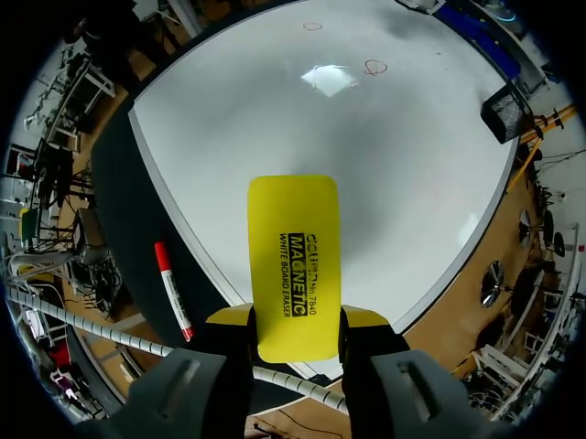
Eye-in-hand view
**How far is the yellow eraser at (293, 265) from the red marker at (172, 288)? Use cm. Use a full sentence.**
Measured in 3D, the distance from the yellow eraser at (293, 265) to the red marker at (172, 288) is 19.8 cm.

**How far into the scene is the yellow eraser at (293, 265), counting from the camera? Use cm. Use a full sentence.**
The yellow eraser at (293, 265) lies at roughly 9.0 cm from the camera.

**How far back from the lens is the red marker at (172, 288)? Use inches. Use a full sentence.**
From where the picture was taken, the red marker at (172, 288) is about 7.7 in away.

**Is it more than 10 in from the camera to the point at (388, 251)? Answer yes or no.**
No.

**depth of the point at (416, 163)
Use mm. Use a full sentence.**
The z-distance from the camera to the point at (416, 163) is 189 mm.

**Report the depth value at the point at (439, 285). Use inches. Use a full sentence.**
The point at (439, 285) lies at roughly 7.1 in from the camera.

